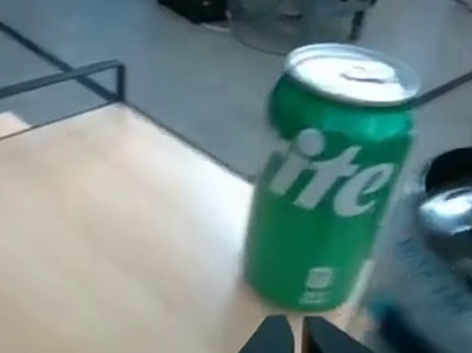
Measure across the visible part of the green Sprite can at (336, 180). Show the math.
Actual span ~ 5.5 cm
Edges: (264, 168), (391, 189)
Span in pixels = sqrt((391 - 264)**2 + (189 - 168)**2) = 129 px
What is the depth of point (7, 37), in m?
2.672
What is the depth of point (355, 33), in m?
3.324
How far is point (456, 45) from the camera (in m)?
3.528
